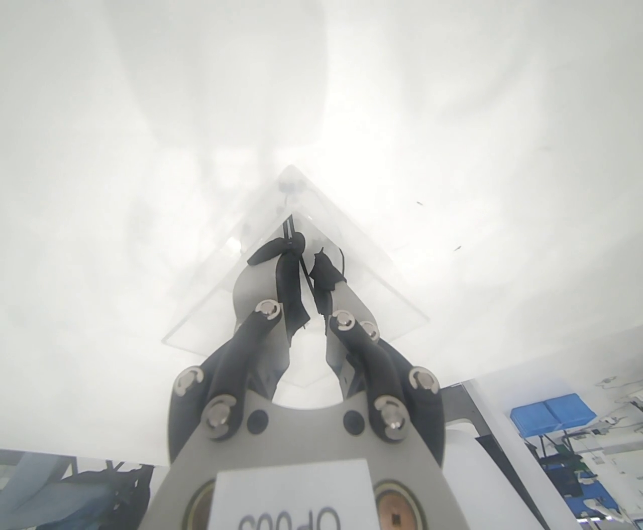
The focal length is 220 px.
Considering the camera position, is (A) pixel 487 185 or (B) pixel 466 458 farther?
(B) pixel 466 458

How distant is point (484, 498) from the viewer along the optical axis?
0.266 m

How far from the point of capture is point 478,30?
0.080 m

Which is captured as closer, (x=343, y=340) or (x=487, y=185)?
(x=343, y=340)

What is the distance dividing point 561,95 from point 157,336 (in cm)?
26.8

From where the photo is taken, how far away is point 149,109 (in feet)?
0.280

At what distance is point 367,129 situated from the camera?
0.096m

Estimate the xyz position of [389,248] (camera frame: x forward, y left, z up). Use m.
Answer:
(0.138, -0.049, 0.009)

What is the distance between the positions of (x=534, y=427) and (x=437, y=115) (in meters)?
3.969

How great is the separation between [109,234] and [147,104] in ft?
0.229

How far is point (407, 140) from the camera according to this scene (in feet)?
0.329

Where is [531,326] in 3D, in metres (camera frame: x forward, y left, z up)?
(0.210, -0.209, -0.060)

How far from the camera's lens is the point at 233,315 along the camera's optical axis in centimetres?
16.4

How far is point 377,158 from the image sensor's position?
104 millimetres

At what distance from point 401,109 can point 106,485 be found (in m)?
2.652

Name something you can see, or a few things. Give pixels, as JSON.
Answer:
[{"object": "clear plate", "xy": [373, 290]}, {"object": "black zip tie", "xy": [306, 276]}]

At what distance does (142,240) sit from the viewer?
0.120 m

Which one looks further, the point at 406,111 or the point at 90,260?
the point at 90,260
